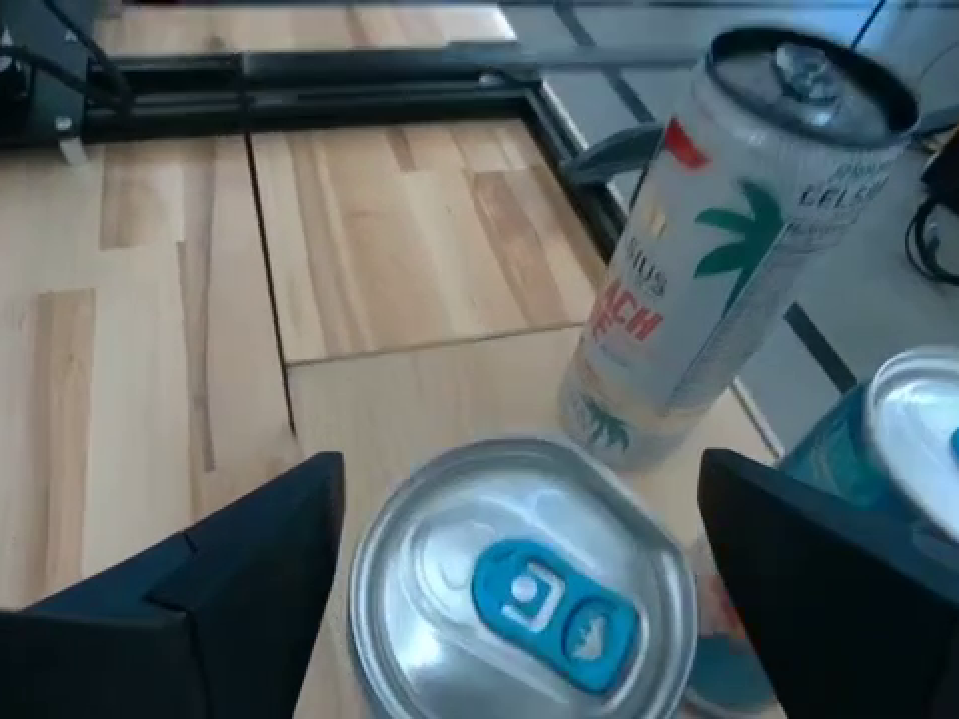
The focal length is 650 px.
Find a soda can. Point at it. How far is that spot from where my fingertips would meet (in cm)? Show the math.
Where the fingertips would meet: pixel (530, 474), depth: about 10.9 cm
Soda can: pixel (796, 118), depth: about 15.2 cm
Forward = object depth - fingertip depth = 15.2 - 10.9 = 4.3 cm
Right of the fingertips: about 6.7 cm
Down from the fingertips: about -7.6 cm
Distance = sqrt(forward^2 + right^2 + down^2) = sqrt(4.3^2 + 6.7^2 + (-7.6)^2) = 11.0 cm
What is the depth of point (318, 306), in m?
0.36
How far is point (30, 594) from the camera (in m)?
0.25
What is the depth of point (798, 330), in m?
1.59
